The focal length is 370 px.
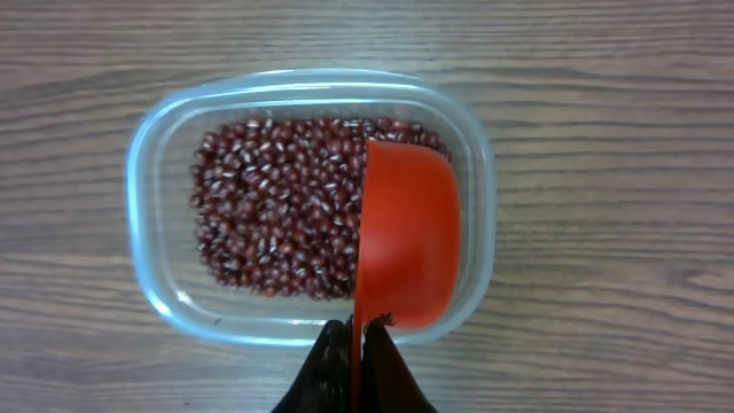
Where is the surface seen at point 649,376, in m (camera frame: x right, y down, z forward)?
(0.180, 0.108, 0.232)

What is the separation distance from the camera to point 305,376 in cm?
6.5

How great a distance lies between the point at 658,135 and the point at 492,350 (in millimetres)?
162

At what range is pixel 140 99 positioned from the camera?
23.0cm

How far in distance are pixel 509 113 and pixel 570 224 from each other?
7.7 cm

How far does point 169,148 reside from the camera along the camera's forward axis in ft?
0.55

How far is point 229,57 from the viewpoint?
0.22 meters

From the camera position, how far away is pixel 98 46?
227mm

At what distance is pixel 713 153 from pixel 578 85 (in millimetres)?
88

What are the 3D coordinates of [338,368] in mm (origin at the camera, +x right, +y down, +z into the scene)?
(-5, 30, 68)

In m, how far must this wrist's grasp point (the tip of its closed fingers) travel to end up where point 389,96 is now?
0.10

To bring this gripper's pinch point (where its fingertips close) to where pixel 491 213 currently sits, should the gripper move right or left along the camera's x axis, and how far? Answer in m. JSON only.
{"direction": "right", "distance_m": 0.053}

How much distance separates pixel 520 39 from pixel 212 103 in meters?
0.17

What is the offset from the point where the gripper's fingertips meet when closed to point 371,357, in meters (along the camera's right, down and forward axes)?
(0.002, -0.005, -0.022)

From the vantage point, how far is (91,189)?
0.782ft

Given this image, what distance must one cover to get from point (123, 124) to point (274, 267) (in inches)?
5.57

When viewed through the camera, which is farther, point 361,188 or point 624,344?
point 624,344

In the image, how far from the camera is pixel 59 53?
0.752 feet

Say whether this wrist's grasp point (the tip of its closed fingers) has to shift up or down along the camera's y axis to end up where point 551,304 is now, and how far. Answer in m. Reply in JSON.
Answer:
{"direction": "down", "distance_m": 0.027}

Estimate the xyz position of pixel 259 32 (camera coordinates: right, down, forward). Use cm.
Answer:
(-6.2, -10.3, 22.1)

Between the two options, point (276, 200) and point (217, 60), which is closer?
point (276, 200)

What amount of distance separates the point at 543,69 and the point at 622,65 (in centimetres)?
4.5

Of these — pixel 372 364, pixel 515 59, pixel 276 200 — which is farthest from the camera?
pixel 515 59

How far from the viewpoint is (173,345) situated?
248 millimetres

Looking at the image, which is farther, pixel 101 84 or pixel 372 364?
pixel 101 84

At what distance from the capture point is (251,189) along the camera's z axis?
0.18m

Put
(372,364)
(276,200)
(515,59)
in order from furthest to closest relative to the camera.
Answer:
(515,59) > (276,200) > (372,364)
